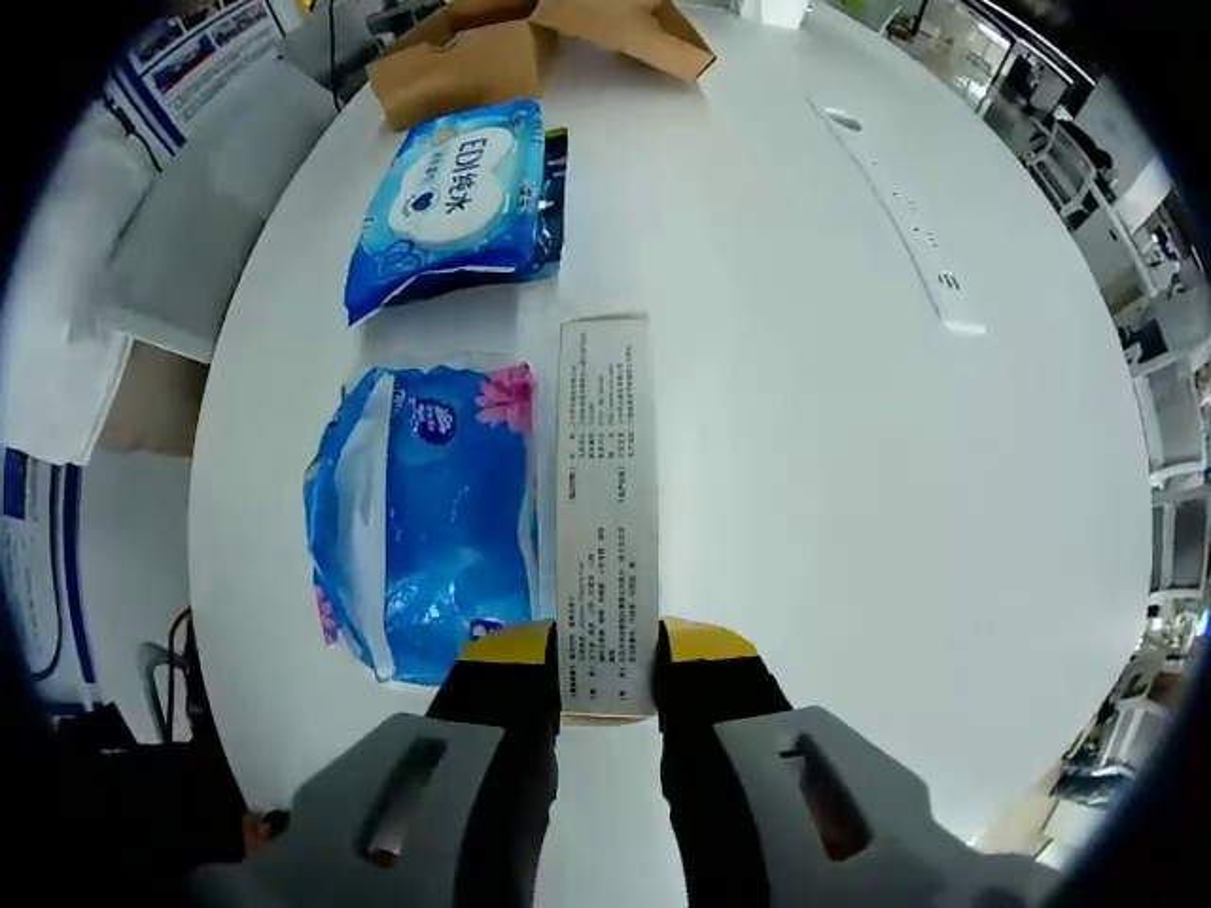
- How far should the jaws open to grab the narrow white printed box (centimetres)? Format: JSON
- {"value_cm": 2.6}
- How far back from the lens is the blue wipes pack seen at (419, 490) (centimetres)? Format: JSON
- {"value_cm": 11.7}
